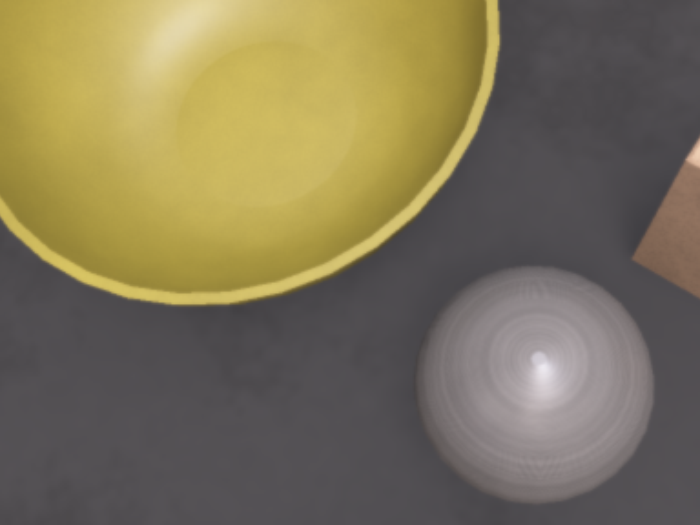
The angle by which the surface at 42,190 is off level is 64 degrees.
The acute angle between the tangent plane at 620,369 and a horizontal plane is 38 degrees.
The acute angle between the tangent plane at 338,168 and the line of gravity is 86 degrees.
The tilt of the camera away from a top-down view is 22 degrees.
